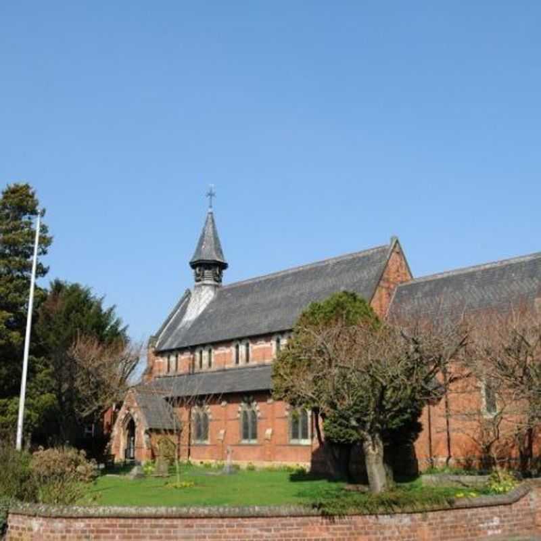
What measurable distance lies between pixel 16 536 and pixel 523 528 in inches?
478

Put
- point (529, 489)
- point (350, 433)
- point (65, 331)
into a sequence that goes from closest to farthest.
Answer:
point (529, 489), point (350, 433), point (65, 331)

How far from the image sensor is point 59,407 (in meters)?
39.3

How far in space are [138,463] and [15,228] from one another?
1584 cm

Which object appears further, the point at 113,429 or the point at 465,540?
the point at 113,429

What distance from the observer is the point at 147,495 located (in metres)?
24.4

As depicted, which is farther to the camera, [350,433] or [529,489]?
[350,433]

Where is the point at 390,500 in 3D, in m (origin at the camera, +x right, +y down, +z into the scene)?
(2.76, 5.29, 15.47)

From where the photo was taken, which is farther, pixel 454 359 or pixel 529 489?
pixel 454 359

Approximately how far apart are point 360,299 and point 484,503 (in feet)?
45.4

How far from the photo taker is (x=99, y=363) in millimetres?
40219

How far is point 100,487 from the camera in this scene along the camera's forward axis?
27984 mm

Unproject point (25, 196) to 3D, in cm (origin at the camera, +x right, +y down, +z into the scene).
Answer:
(-1200, -362, 3288)

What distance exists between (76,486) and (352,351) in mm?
11295

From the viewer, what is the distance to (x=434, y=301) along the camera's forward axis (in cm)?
3509

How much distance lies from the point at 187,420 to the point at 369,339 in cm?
2231

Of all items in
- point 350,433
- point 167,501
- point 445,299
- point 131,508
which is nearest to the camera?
point 131,508

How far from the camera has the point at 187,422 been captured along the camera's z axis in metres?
43.2

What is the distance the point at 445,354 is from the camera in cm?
2198

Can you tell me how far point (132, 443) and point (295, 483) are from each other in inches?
675

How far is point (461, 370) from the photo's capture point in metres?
28.5

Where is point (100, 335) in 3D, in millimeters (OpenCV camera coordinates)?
(-11030, 4232, 43562)

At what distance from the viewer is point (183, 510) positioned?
14.4m
